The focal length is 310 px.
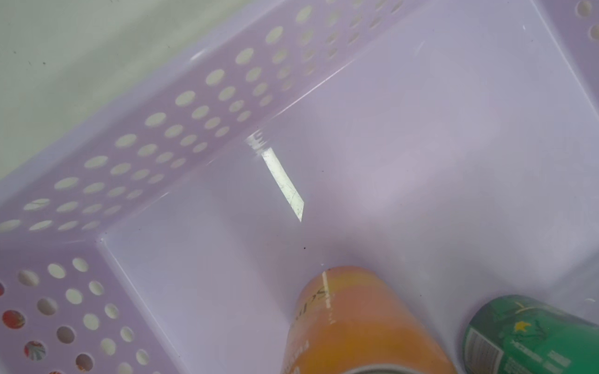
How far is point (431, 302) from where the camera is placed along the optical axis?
0.198 metres

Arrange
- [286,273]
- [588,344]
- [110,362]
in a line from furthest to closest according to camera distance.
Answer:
[286,273]
[110,362]
[588,344]

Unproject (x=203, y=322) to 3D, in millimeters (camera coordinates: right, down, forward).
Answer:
(-61, 83, 199)

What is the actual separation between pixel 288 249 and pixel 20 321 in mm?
133

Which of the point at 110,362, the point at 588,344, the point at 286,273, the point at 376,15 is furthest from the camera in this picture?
the point at 286,273

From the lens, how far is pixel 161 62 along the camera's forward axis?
0.690 feet

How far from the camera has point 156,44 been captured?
21.1cm

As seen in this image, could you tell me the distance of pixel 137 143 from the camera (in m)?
0.143

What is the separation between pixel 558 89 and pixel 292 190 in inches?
7.28

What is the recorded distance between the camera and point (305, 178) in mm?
203

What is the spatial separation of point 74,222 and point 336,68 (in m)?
0.170

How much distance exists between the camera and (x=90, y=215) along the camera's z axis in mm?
169

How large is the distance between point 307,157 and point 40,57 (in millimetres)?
180

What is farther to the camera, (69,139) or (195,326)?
(195,326)

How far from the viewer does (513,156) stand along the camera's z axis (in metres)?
0.202

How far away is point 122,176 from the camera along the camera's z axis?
15.6 centimetres

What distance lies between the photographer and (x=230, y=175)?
20.4cm

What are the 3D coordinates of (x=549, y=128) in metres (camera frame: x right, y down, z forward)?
(0.165, -0.036, 0.203)

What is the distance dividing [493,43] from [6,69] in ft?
1.023

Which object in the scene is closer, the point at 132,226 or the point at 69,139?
the point at 69,139

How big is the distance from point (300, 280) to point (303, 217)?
0.038m

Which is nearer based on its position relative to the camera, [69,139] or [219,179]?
[69,139]

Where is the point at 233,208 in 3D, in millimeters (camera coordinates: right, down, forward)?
(-42, 14, 203)
